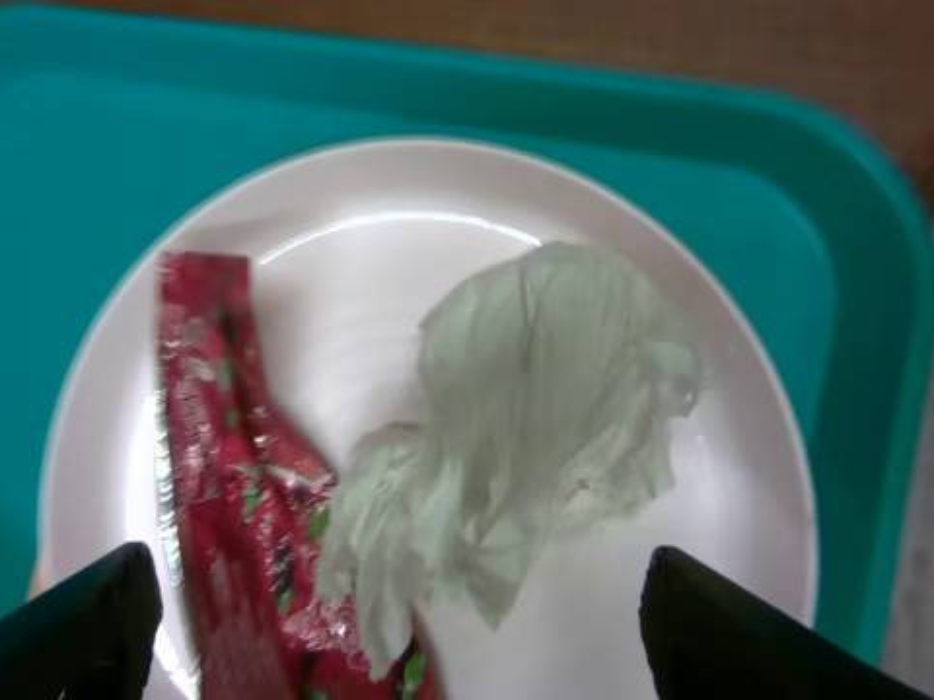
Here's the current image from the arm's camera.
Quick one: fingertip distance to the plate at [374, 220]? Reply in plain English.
The gap between the jaw tips and the plate at [374, 220] is about 10.8 cm.

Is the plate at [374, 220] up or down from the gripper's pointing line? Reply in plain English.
In the gripper's own frame, pointing straight at the plate at [374, 220] requires the gripper to move up.

